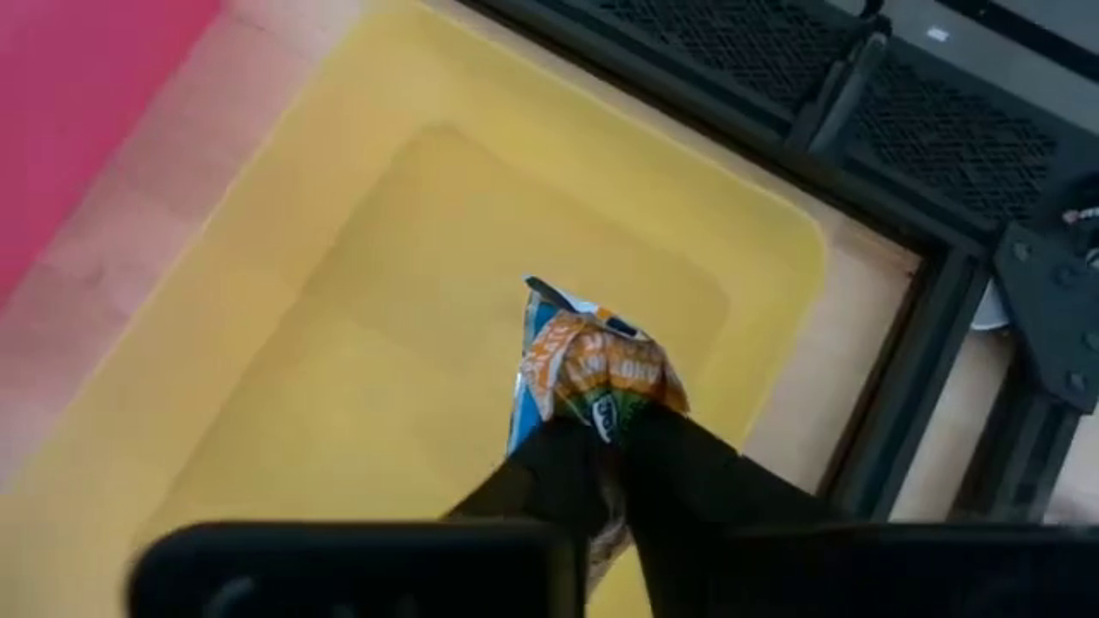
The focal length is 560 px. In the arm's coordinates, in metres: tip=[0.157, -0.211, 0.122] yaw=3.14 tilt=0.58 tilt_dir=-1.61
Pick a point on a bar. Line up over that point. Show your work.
Bar: at (593, 412)
Spot straight below the gripper: (568, 423)
Offset right in the image ~ -0.004 m
Offset up in the image ~ -0.002 m
Image right, in the arm's axes = (cos(yaw), sin(yaw)) = (cos(3.14), sin(3.14)) = (-1.000, 0.002)
Image up, in the arm's axes = (-sin(yaw), cos(yaw)) = (-0.002, -1.000)
Move = offset right * image right + offset up * image up = -0.004 * (-1.000, 0.002) + (-0.002) * (-0.002, -1.000) = (0.004, 0.002) m
Goal = tip + move = (0.157, -0.211) + (0.004, 0.002) = (0.161, -0.209) m
Distance to move = sqrt(0.004**2 + 0.002**2) = 0.004 m
Lined up already (within 0.02 m)? 0.004 < 0.02, so yes
